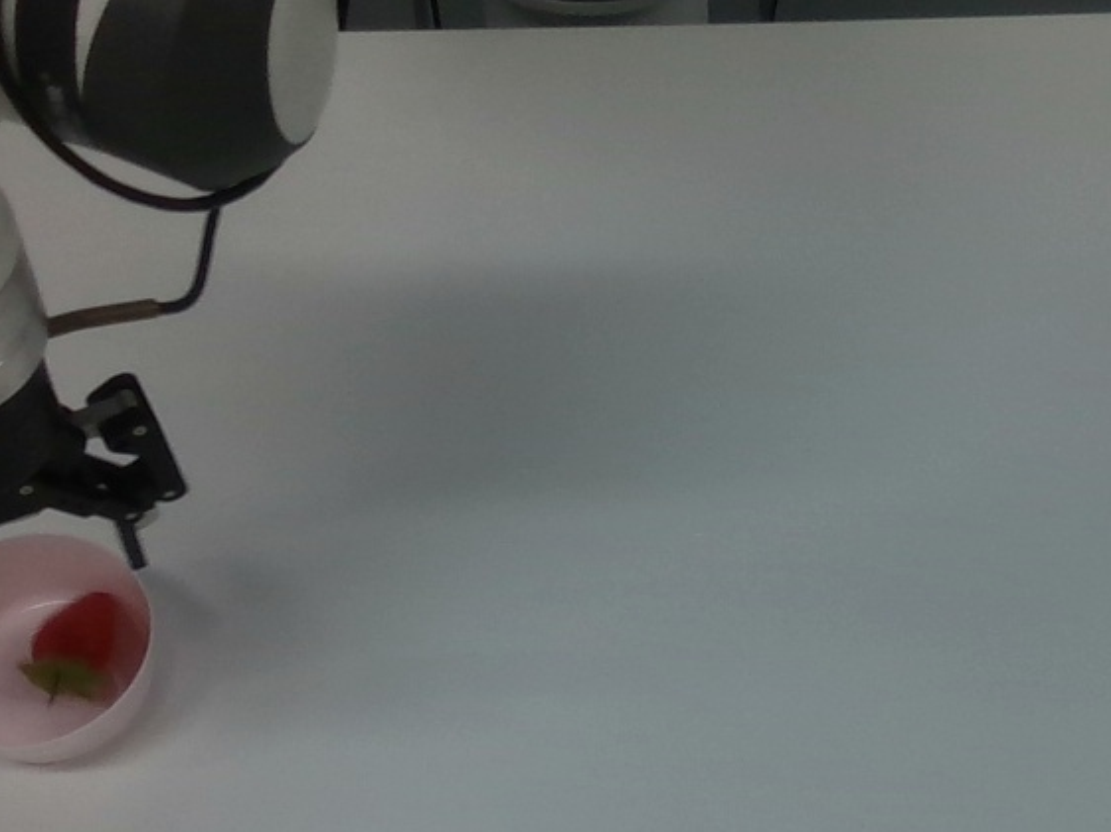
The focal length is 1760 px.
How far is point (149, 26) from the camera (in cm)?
55.3
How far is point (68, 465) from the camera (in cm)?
72.1
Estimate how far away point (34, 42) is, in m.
0.562
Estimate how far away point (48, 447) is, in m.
0.682
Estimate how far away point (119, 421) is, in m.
0.726
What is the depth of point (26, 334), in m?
0.625
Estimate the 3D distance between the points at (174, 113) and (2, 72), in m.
0.060
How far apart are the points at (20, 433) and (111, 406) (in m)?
0.067
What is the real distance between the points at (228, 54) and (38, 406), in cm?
17.6
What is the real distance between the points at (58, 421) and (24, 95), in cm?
14.8
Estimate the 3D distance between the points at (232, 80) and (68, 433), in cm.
20.3
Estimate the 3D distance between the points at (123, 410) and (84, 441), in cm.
2.0
